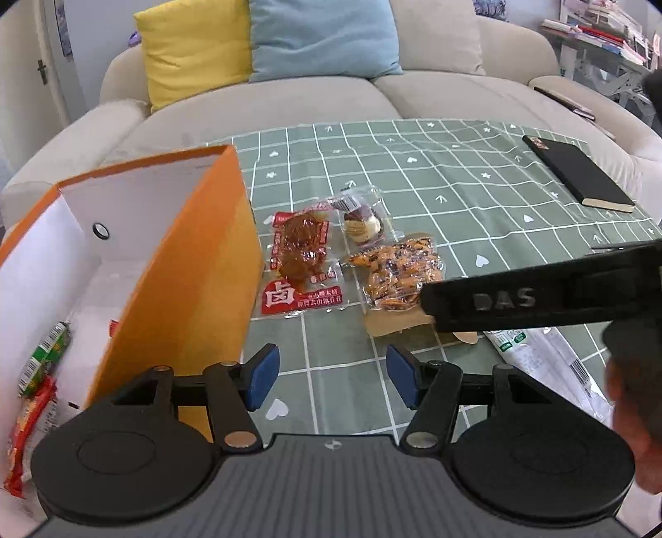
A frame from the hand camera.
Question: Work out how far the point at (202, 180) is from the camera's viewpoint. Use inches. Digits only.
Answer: 6.1

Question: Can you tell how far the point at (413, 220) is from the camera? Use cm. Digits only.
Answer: 30.3

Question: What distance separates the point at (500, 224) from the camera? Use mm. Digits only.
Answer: 293

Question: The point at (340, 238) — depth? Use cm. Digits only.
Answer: 27.7

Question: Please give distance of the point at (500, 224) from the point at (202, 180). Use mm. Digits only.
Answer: 287

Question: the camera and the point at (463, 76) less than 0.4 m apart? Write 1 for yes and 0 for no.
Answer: 0

